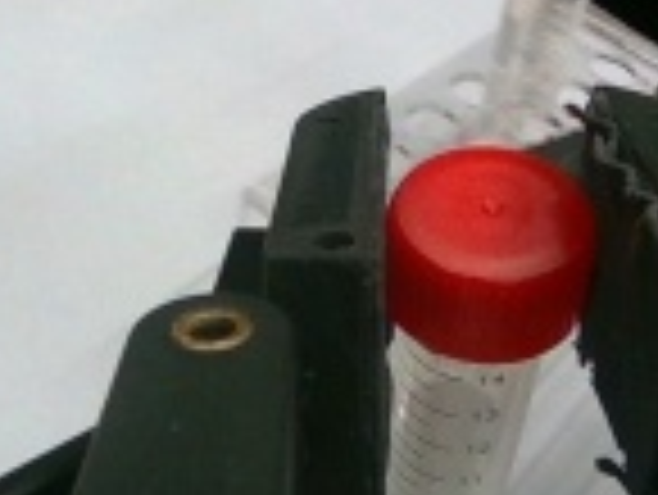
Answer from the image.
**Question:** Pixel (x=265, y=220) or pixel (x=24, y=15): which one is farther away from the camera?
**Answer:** pixel (x=24, y=15)

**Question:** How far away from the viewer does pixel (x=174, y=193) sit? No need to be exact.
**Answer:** about 0.36 m

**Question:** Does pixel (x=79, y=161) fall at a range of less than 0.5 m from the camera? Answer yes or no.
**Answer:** yes

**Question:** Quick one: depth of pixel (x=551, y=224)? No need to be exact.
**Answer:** about 0.09 m

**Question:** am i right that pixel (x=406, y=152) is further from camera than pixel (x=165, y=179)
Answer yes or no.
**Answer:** no

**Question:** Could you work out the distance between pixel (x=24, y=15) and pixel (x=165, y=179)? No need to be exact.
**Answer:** about 0.12 m

